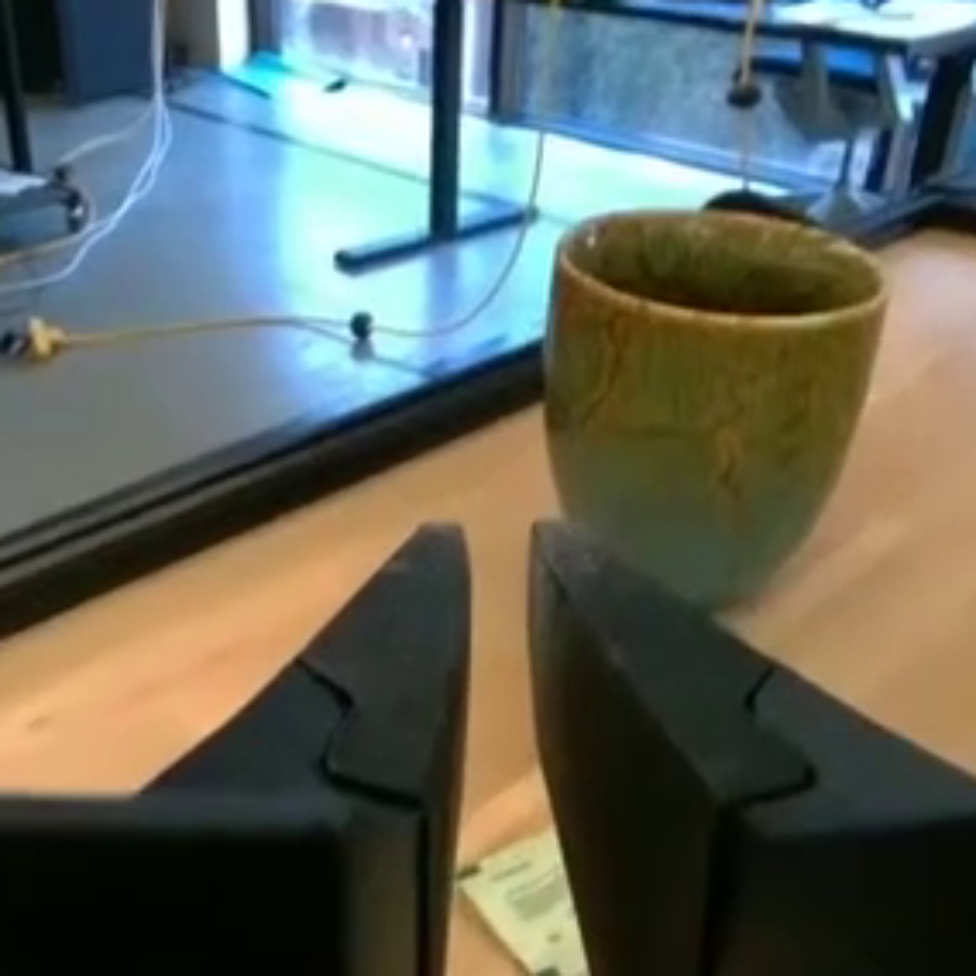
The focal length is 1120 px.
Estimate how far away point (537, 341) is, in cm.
53.2
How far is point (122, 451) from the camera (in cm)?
229.4
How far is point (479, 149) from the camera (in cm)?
418.0
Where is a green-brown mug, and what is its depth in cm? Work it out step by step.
Position in the image: (740, 469)
Opposite edges: (546, 370), (848, 435)
Size in pixels = √((848 - 546)² + (435 - 370)²) = 309 px
Actual size ≈ 9.1 cm
Distance = focal length · actual size / size in pixels = 1120 · 9.1 / 309 = 33.0 cm
